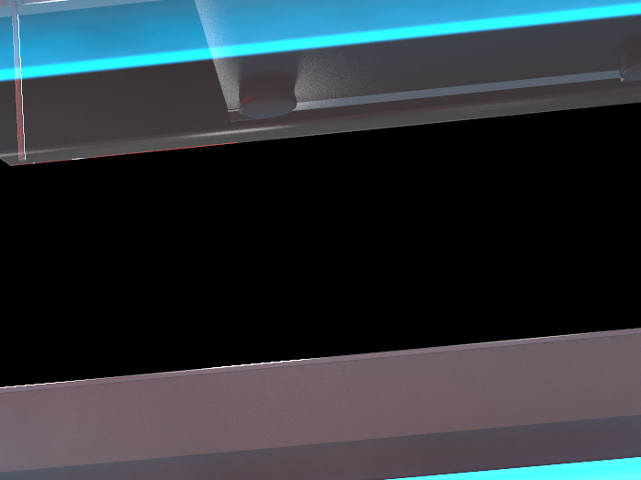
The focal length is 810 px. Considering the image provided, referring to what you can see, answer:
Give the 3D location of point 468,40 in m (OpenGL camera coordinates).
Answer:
(0.11, 0.15, -0.64)

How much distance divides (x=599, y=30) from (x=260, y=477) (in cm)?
124

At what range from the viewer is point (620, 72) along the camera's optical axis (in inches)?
30.1

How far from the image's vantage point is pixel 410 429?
1.48m

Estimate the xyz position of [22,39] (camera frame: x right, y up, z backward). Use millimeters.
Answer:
(-204, 138, -547)

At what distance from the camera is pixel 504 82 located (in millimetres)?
753

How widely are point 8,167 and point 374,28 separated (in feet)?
6.57

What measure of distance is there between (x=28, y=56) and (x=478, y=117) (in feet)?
1.52

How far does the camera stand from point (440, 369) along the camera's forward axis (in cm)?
150

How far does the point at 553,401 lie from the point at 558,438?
0.23 metres

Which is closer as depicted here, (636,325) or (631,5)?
(631,5)

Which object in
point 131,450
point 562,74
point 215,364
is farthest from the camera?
point 215,364

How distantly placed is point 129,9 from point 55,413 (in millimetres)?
1118

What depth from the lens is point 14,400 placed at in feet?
4.84

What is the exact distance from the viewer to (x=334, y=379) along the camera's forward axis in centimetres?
149

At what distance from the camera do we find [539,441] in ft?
5.50

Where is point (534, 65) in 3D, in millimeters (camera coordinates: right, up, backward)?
(183, 150, -717)

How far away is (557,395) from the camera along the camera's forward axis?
4.90 feet

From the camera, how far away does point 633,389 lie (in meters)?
1.50

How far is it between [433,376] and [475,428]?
0.38ft

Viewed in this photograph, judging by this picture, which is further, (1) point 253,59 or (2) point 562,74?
(2) point 562,74

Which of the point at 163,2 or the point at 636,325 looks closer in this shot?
the point at 163,2

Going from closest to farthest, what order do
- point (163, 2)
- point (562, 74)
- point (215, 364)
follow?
point (163, 2) < point (562, 74) < point (215, 364)
